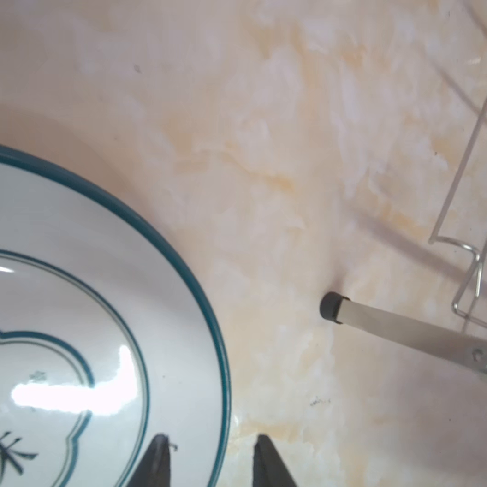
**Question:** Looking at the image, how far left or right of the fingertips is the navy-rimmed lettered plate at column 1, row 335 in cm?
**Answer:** Left: 7.6 cm

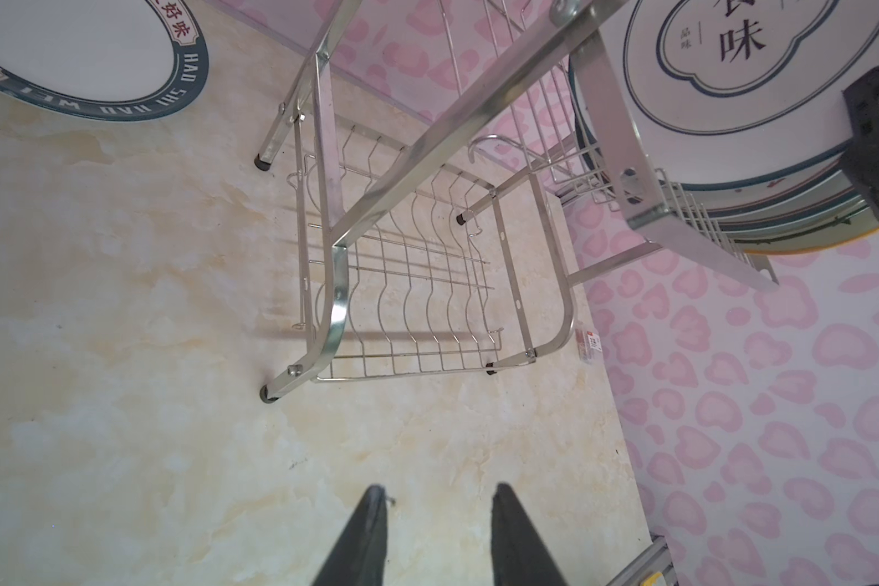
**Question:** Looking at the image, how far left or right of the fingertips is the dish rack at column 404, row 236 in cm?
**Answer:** Left: 3.9 cm

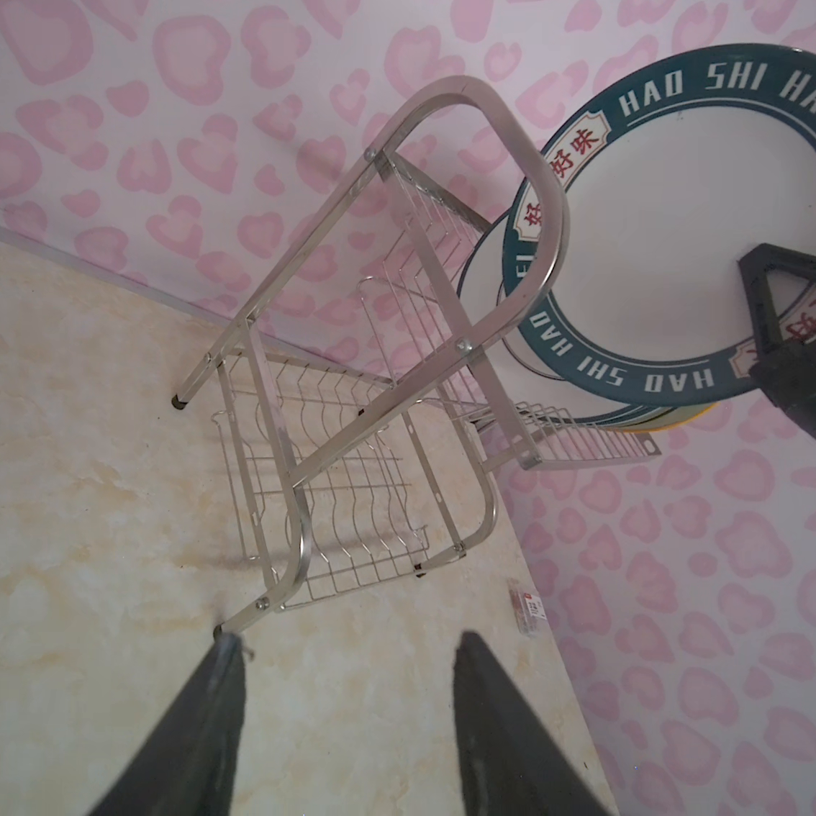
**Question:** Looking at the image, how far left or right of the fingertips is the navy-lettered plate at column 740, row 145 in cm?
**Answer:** Right: 22.3 cm

